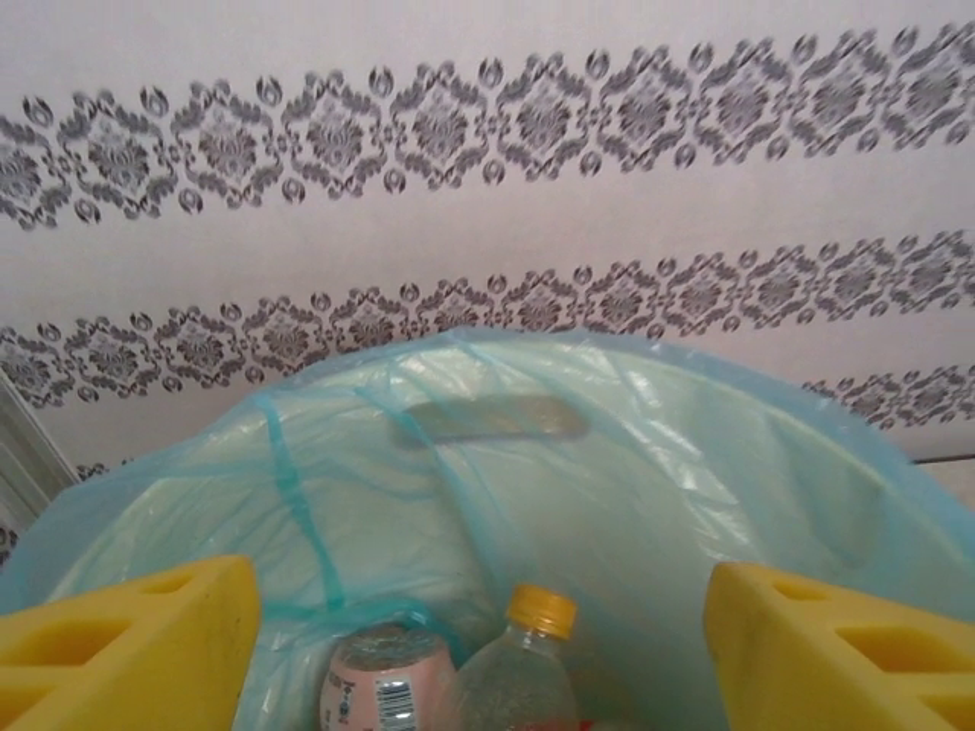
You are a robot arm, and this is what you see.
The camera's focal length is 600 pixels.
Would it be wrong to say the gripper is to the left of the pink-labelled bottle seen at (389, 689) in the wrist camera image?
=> Yes
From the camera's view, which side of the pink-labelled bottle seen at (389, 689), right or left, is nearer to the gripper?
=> Right
